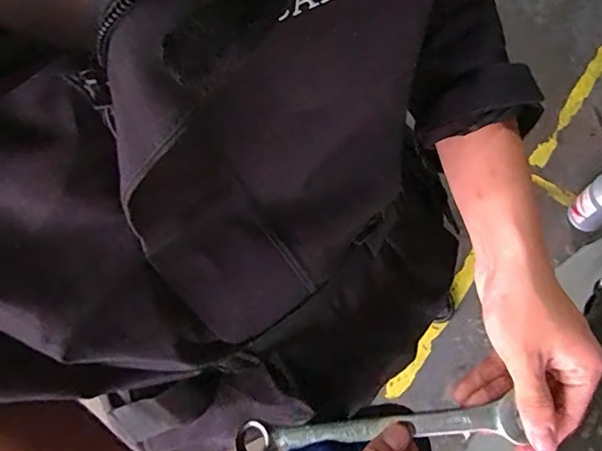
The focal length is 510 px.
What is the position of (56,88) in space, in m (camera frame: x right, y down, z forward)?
(-0.074, -0.043, 0.162)

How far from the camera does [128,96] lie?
0.147 meters

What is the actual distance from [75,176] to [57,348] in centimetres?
9.9

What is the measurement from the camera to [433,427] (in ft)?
1.158

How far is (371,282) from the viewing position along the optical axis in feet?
1.326

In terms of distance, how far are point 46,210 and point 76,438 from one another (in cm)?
21.7

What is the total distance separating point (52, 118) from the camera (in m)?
0.165

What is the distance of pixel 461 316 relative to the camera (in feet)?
4.421

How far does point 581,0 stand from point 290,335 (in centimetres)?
165.0

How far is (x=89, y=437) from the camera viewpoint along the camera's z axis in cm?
35.7

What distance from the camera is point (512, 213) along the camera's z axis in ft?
1.091

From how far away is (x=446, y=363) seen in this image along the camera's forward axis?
1294 mm

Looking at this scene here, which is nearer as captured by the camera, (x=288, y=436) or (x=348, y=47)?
(x=348, y=47)

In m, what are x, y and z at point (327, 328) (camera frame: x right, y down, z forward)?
(0.022, 0.076, 0.394)

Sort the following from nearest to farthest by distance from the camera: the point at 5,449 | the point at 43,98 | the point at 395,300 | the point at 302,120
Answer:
the point at 43,98 → the point at 302,120 → the point at 5,449 → the point at 395,300

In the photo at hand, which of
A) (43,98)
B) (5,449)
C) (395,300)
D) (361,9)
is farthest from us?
(395,300)

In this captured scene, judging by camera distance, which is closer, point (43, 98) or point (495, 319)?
point (43, 98)

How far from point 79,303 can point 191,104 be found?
4.70 inches

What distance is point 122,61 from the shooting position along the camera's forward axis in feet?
0.472

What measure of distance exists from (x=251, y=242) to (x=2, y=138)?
0.466 ft

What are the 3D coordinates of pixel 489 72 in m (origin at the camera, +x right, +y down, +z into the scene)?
(0.136, -0.110, 0.342)

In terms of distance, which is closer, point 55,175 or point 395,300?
point 55,175

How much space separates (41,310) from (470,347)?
1.248 meters
